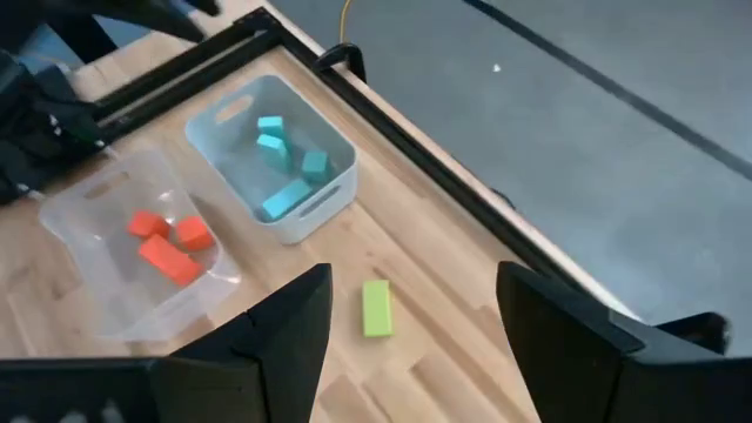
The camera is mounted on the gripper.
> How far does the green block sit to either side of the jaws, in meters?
left: 0.019 metres
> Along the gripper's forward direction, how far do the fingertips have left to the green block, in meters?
0.264 metres
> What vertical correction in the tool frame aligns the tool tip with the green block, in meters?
down: 0.193 metres
